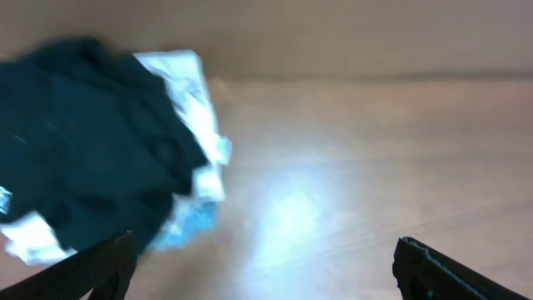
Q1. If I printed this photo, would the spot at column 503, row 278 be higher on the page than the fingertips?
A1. no

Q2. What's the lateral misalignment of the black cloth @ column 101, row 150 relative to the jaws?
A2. left by 17.2 centimeters

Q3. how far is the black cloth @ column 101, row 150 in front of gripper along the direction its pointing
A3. about 18.0 centimeters

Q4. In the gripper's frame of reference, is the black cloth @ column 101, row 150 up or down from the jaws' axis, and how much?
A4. down by 5.1 centimeters

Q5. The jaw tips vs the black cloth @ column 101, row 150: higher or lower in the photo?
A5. lower

